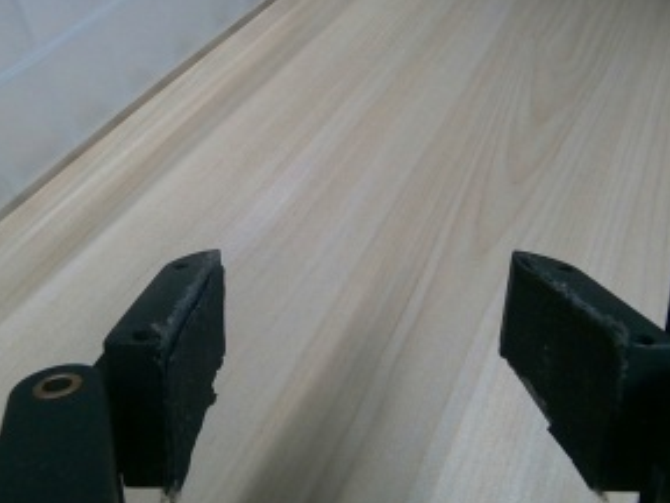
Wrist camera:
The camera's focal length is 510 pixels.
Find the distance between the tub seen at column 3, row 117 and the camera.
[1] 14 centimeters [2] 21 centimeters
1
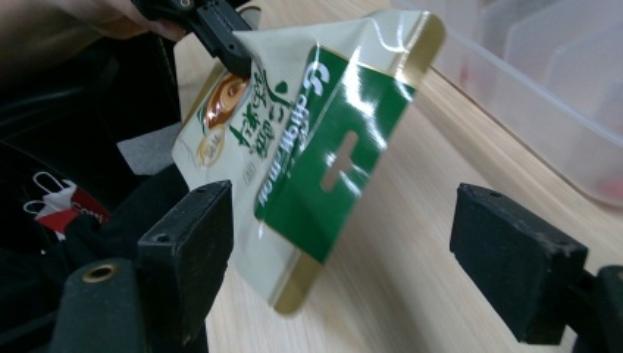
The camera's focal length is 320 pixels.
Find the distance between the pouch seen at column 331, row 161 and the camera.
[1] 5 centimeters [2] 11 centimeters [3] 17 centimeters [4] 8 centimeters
2
